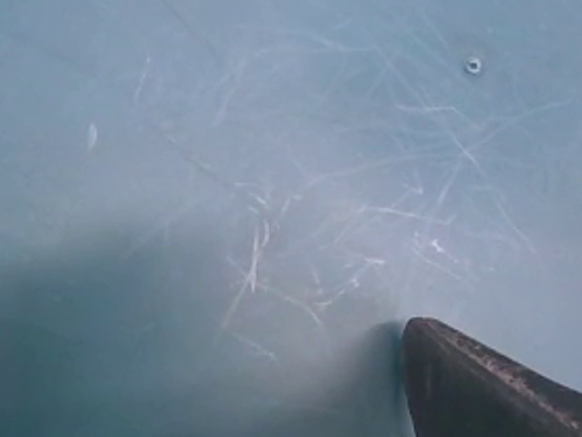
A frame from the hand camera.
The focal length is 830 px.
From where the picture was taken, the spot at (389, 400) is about 15.8 cm away.
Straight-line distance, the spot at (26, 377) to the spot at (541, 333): 9.7 cm.
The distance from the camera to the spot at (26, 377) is 14.6 cm.
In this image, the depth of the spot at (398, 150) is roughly 16.3 cm.
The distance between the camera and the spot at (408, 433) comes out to 15.7 cm.
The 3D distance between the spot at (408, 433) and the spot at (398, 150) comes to 5.4 cm.
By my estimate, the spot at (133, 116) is 15.5 cm from the camera.
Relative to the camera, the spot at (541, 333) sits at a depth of 16.4 cm.
